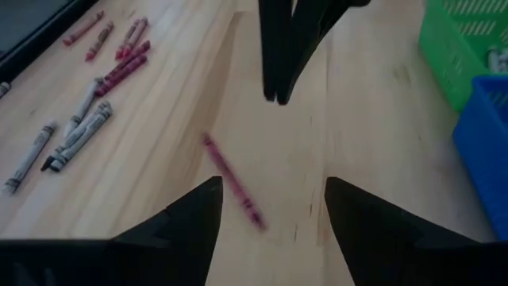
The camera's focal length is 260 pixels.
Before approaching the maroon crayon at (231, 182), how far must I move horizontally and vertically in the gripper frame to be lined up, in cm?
Left 3.2 centimeters, down 5.0 centimeters
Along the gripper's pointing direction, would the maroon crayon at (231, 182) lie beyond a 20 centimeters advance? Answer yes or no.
No
